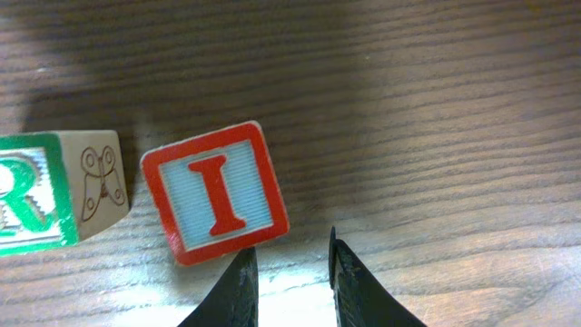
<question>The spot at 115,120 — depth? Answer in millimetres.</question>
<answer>About 96 millimetres.</answer>
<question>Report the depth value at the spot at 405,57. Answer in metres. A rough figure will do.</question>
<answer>Roughly 0.11 metres from the viewpoint.</answer>
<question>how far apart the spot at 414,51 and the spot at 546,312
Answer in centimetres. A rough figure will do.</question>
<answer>Straight line: 12 centimetres.</answer>
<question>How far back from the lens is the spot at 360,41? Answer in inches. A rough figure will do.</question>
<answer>4 inches, roughly.</answer>
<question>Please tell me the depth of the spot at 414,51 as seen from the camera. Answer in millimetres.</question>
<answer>Looks like 106 millimetres.</answer>
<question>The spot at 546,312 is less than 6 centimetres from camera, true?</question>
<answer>Nope.</answer>
